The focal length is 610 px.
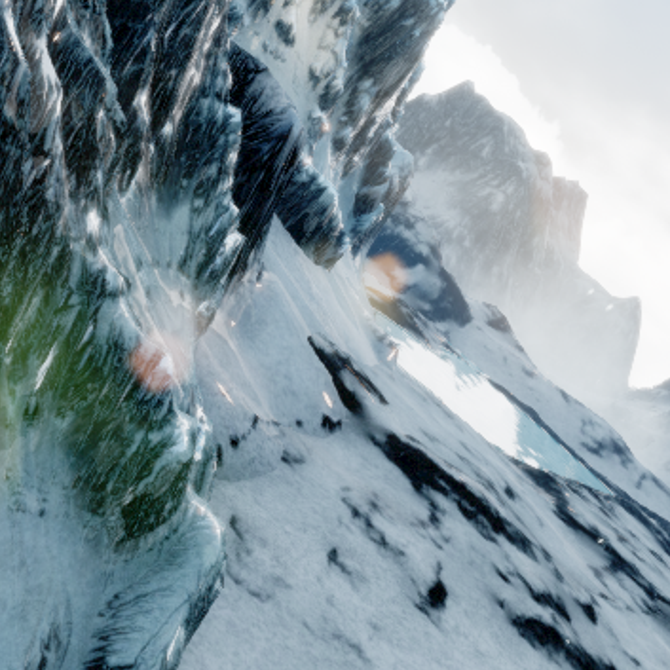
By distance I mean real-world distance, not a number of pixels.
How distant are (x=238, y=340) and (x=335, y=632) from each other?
13.7ft

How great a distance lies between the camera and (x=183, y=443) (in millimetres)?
3577

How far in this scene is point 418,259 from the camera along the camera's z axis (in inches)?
1973

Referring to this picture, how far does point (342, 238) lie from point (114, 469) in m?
13.1

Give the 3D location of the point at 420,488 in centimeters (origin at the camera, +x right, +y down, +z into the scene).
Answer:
(126, 233, 951)

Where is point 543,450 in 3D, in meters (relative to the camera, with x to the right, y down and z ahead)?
(10.88, 6.07, 33.42)

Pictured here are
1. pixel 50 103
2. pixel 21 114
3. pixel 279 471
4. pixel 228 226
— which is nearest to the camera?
pixel 21 114

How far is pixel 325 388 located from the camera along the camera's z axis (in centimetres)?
991

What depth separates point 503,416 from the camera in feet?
107

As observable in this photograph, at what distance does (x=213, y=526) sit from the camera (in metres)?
3.82

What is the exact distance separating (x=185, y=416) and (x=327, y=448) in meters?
5.00

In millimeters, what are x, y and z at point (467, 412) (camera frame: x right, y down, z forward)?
(5300, 3134, 25456)

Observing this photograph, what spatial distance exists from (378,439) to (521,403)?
33800 millimetres

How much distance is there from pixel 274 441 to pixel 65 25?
17.3ft

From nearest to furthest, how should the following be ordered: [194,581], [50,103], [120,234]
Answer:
[50,103], [194,581], [120,234]

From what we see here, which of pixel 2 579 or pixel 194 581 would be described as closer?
pixel 2 579

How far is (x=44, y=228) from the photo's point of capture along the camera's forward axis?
111 inches

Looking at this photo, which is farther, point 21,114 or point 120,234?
point 120,234

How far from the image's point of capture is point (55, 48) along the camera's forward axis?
2834mm

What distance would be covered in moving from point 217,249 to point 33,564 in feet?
12.7

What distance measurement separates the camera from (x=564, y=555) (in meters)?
13.4

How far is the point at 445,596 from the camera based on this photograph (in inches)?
286

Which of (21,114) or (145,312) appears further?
(145,312)
